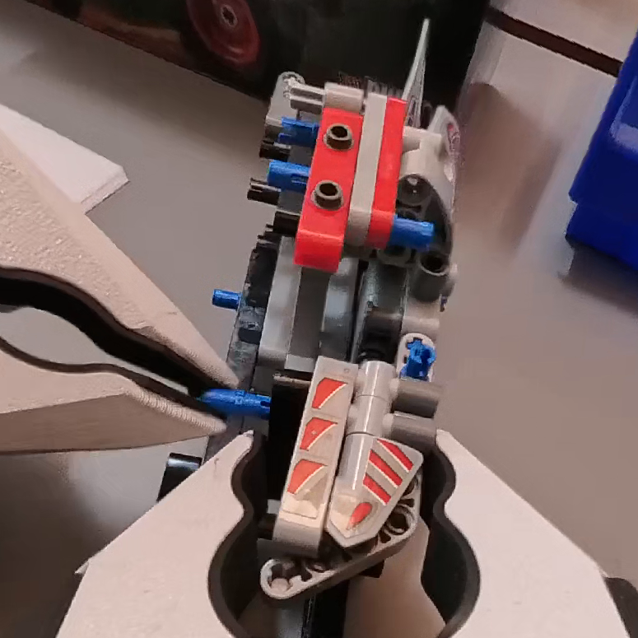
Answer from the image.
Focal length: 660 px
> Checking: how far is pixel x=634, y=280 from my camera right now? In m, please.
Approximately 0.282 meters
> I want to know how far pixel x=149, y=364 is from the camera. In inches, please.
Approximately 5.4 inches
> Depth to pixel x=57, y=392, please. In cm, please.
Approximately 12.0 centimeters
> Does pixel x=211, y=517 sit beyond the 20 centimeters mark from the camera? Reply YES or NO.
NO
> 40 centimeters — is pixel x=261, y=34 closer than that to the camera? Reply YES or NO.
YES
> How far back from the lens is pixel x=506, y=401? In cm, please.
Approximately 22.4 centimeters
